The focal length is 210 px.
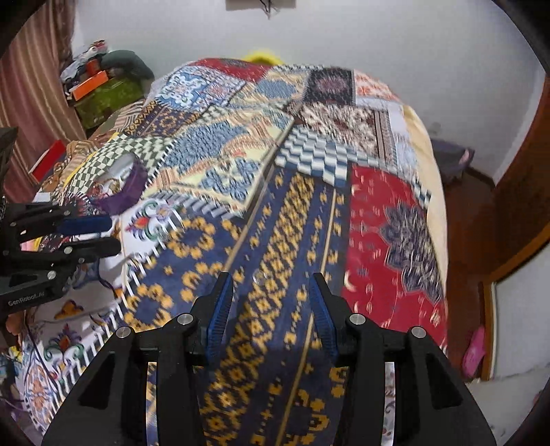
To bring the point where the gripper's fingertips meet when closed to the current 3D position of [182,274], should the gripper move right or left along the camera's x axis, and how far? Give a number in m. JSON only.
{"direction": "left", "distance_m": 0.066}

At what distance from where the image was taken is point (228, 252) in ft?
0.550

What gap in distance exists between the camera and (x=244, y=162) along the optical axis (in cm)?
21.5

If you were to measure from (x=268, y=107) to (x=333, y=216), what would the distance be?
25.0 centimetres

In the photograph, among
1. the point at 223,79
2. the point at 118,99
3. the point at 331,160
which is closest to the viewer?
the point at 331,160

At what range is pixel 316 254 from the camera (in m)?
0.172

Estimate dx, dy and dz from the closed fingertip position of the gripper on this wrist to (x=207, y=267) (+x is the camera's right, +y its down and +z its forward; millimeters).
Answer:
(-47, -6, 26)

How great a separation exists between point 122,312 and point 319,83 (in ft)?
2.256

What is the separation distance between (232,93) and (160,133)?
0.227 metres

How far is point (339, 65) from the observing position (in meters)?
0.936

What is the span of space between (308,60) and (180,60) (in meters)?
0.886

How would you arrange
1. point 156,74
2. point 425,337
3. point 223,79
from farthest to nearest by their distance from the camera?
1. point 156,74
2. point 223,79
3. point 425,337

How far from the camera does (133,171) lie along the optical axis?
0.237m

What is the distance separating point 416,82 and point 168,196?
4.815 feet

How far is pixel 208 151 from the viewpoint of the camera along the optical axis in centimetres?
27.2

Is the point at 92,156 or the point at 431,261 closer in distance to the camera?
the point at 431,261

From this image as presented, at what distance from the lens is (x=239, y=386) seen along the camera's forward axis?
100mm

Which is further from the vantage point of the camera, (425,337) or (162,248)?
(162,248)

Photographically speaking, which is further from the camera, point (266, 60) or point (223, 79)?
point (266, 60)

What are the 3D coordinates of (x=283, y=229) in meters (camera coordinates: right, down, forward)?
(0.013, 0.002, 0.188)

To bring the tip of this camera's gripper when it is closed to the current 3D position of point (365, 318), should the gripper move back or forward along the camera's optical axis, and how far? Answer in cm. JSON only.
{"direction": "back", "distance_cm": 5.4}

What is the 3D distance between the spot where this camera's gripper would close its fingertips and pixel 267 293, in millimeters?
24

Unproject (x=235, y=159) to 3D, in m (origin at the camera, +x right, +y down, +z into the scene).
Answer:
(-0.034, -0.073, 0.217)

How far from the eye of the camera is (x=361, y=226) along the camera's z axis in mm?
184

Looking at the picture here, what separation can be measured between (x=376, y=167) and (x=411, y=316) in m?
0.187

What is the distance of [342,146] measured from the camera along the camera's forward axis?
292 millimetres

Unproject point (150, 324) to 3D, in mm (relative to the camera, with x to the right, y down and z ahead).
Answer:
(-81, 68, 120)
